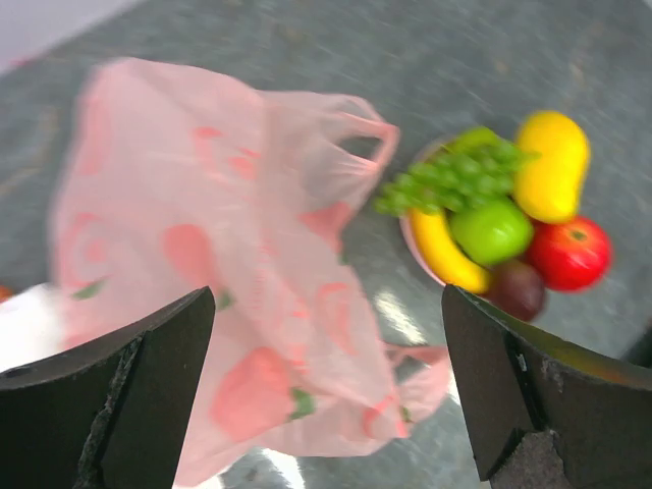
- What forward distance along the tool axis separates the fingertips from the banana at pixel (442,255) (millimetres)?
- ~184 millimetres
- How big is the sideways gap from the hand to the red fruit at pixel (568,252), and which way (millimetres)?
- 235 millimetres right
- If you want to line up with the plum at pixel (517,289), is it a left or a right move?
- Right
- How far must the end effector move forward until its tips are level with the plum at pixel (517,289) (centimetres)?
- ~13.5 centimetres
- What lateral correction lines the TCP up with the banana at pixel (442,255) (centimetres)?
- 12.1 centimetres right
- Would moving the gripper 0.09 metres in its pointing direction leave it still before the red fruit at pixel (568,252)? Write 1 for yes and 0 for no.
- 1
